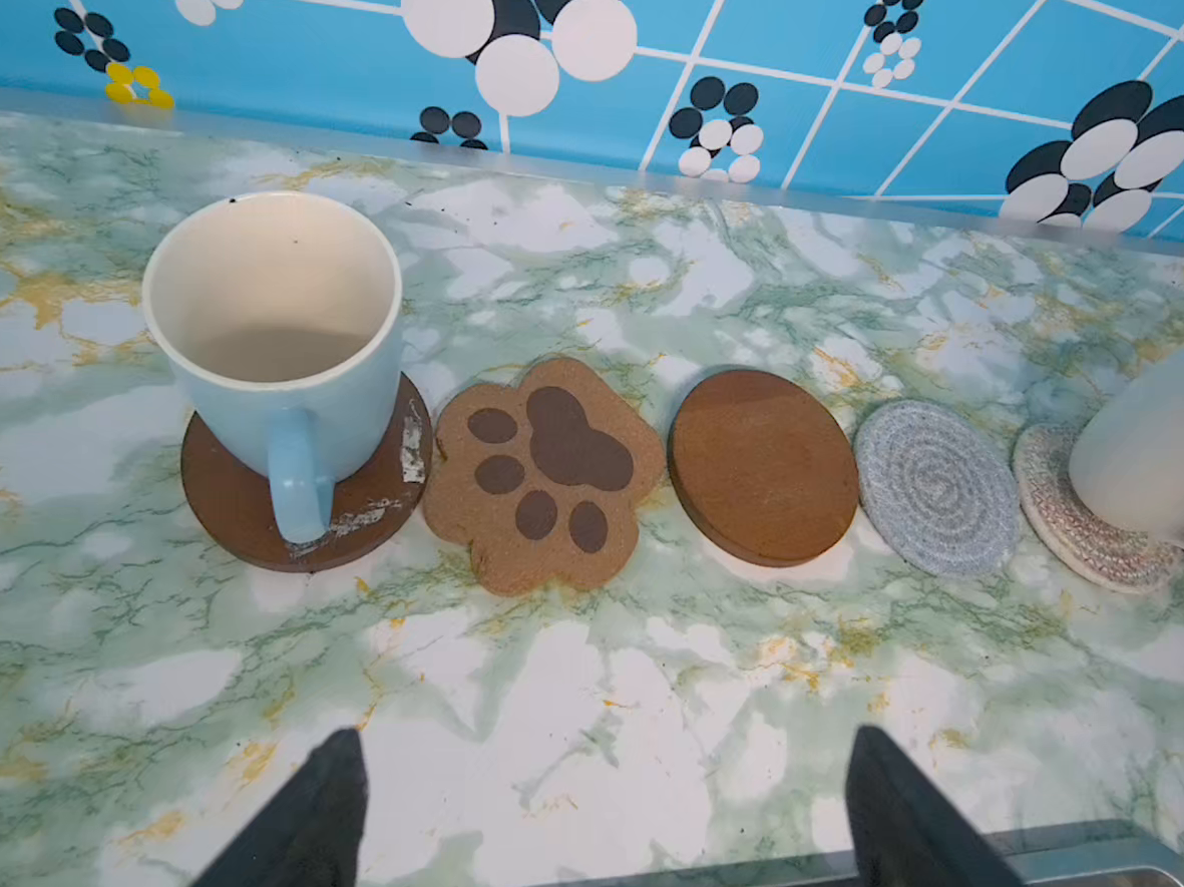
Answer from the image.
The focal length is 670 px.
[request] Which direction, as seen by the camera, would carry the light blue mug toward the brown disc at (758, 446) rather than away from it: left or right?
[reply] right
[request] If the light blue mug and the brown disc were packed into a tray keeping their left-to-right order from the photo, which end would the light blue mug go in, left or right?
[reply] left
